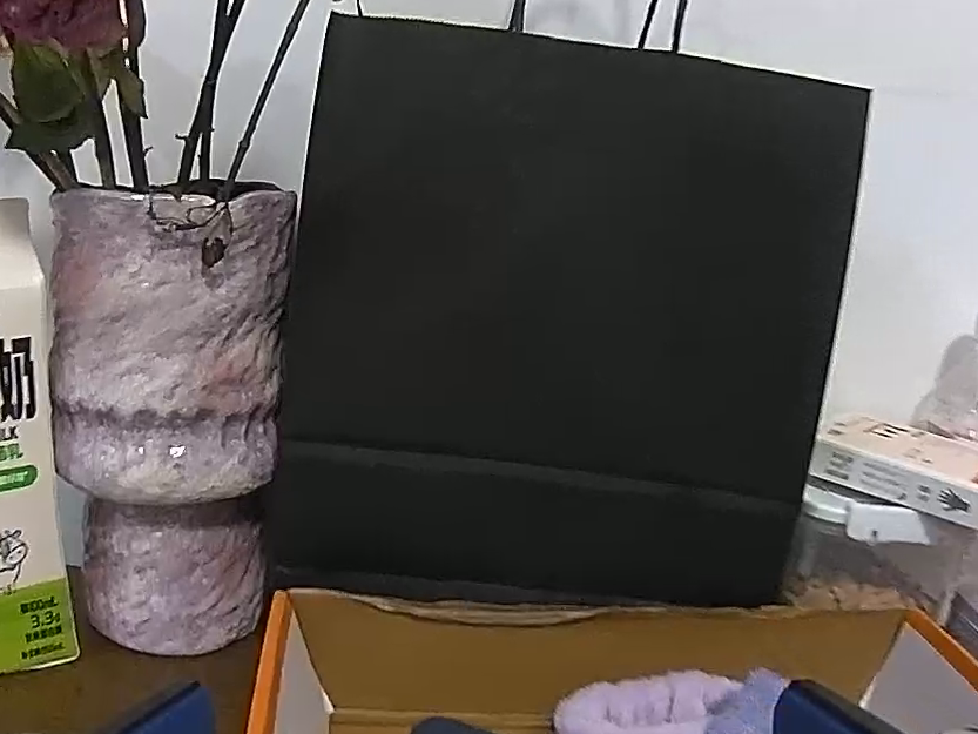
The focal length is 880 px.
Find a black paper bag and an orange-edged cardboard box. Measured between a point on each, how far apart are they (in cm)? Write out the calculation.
Black paper bag: at (568, 270), depth ≈ 37.9 cm
Orange-edged cardboard box: at (346, 667), depth ≈ 39.3 cm
Offset in the image plane ≈ 20.5 cm
Depth offset = 39.3 − 37.9 = 1.4 cm
Distance = √(offset in the image plane² + depth offset²) = √(20.5² + 1.4²) = 20.5 cm
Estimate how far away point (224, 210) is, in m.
0.355
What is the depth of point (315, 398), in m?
0.393
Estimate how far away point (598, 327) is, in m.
0.386
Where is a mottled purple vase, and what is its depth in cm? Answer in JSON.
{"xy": [163, 349], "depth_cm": 36.6}
